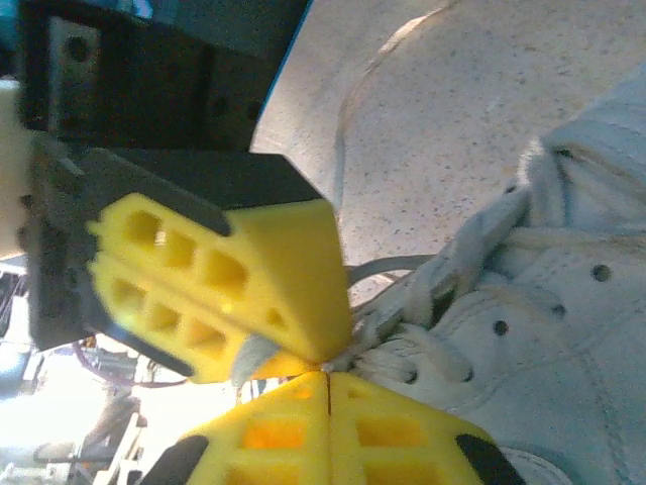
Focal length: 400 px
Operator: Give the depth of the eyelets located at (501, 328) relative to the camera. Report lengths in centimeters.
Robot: 9.8cm
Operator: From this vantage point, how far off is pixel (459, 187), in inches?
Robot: 9.0in
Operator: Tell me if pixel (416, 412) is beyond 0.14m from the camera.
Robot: No
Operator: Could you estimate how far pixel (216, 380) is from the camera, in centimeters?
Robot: 10.1cm
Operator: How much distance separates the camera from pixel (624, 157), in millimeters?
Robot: 88mm
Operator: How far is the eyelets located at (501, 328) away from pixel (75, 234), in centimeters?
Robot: 11.4cm
